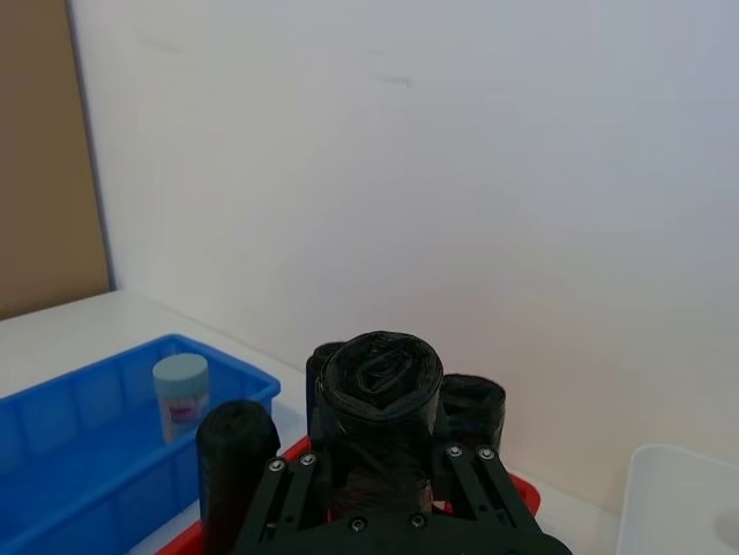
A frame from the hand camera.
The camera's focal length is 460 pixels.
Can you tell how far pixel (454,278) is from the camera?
About 0.426 meters from the camera.
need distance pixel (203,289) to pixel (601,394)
It's about 0.534 meters.
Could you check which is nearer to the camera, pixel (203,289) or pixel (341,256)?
Pixel (341,256) sits closer.
